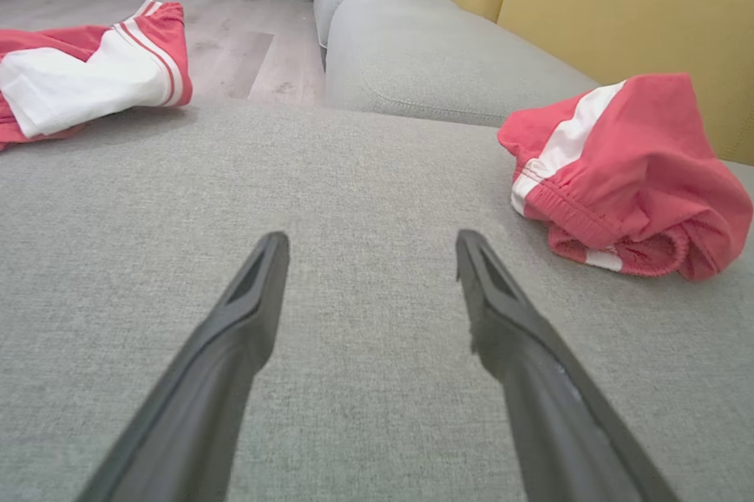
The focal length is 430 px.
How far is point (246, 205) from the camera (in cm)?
25.5
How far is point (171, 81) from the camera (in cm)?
32.8
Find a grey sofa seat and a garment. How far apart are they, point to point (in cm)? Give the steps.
Grey sofa seat: at (24, 268), depth ≈ 19.3 cm
Garment: at (630, 188), depth ≈ 23.3 cm
Offset in the image plane ≈ 30.8 cm
Depth offset = 23.3 − 19.3 = 4.0 cm
Distance = √(offset in the image plane² + depth offset²) = √(30.8² + 4.0²) = 31.1 cm
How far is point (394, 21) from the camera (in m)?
1.011
